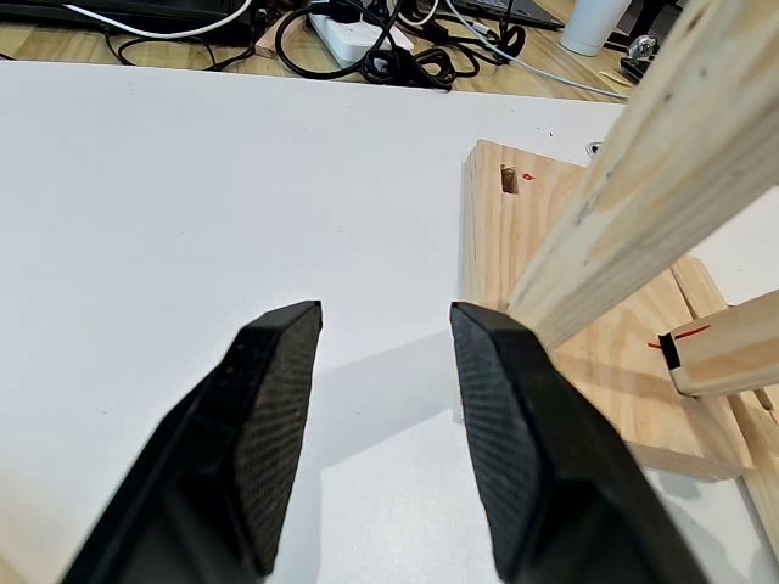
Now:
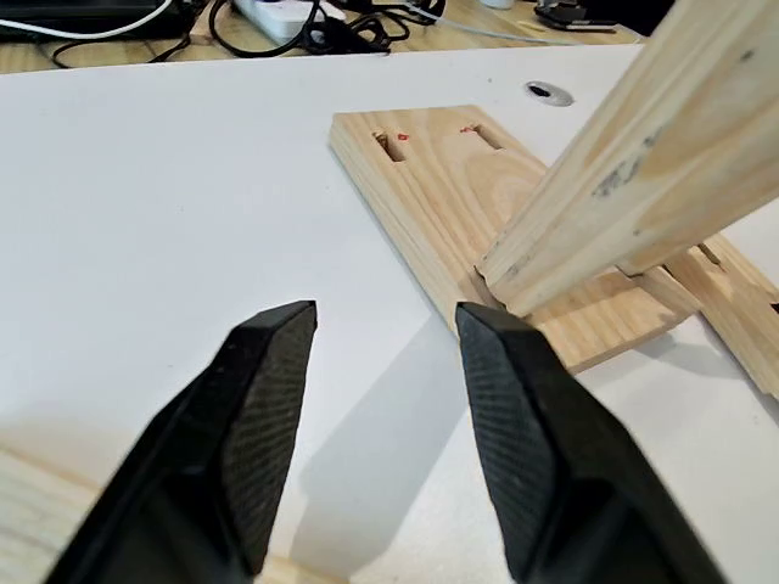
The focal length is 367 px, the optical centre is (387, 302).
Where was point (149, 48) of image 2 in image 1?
[211, 54]
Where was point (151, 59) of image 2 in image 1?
[209, 66]
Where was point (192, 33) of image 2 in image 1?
[258, 44]
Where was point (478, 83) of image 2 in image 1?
[538, 135]
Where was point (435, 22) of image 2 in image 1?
[509, 62]
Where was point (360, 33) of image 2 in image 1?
[425, 66]
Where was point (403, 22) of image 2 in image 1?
[475, 58]
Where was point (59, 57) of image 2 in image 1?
[123, 52]
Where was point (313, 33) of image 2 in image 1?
[375, 60]
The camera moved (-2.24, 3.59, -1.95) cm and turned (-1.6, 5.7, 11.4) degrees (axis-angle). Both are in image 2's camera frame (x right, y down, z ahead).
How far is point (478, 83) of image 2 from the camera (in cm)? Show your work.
In image 1: (538, 135)
Lens distortion: small
Corrected for the turn = (538, 135) rotated by (1.6, -5.7, -11.4) degrees = (463, 105)
Shift in y = 105 - 83 = 22 px
Pixels from centre = 105 - 302 = -197 px
Depth = (focal length * move down - pixels from centre * move ahead) / shift = (367 * 3.59 - (-197) * (-1.95)) / 22 = (1317.53 - 384.15) / 22 = 933.38 / 22 = 42.4 cm
